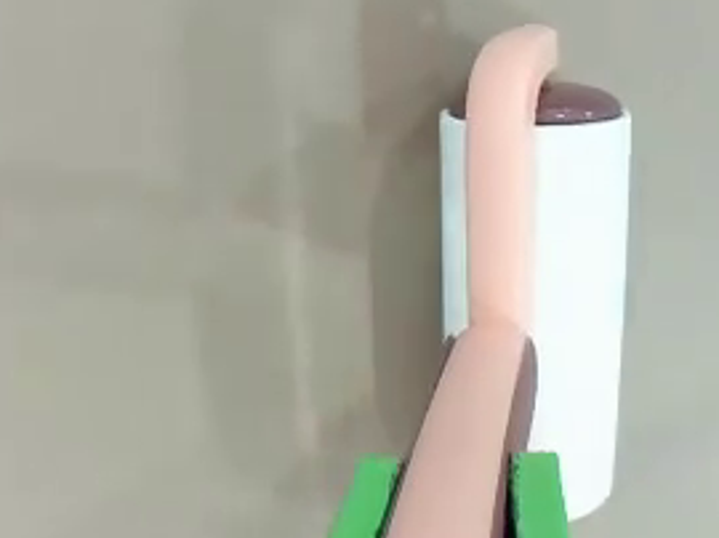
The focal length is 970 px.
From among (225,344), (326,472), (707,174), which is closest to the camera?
(225,344)

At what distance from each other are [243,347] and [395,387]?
45 millimetres

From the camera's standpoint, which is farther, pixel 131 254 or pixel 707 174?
pixel 707 174

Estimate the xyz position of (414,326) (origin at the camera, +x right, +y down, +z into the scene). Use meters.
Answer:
(0.014, 0.015, 0.251)

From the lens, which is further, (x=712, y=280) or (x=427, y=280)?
(x=712, y=280)

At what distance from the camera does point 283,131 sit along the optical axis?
0.723 feet

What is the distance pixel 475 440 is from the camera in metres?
0.16

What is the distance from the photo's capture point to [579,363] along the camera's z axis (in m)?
0.22

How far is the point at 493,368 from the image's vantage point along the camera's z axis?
17.8 centimetres

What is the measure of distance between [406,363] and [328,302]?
3.0 centimetres

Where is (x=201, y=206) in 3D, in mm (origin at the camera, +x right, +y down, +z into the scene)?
(-36, -14, 217)

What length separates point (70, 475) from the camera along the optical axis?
221 millimetres

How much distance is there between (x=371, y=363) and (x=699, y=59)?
131 mm

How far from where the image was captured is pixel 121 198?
0.21 meters

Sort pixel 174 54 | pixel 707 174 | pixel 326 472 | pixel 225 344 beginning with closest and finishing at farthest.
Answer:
pixel 174 54 → pixel 225 344 → pixel 326 472 → pixel 707 174

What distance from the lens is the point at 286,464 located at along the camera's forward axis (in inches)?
9.66

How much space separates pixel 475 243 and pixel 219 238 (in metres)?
0.06

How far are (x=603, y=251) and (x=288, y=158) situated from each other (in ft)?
0.25

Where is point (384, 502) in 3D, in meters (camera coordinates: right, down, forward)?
(0.004, 0.036, 0.146)

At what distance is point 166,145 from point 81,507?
8.9 centimetres

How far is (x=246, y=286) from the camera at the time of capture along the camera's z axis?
0.746 feet

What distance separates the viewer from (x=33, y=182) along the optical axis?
0.654 feet

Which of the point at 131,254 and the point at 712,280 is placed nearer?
the point at 131,254
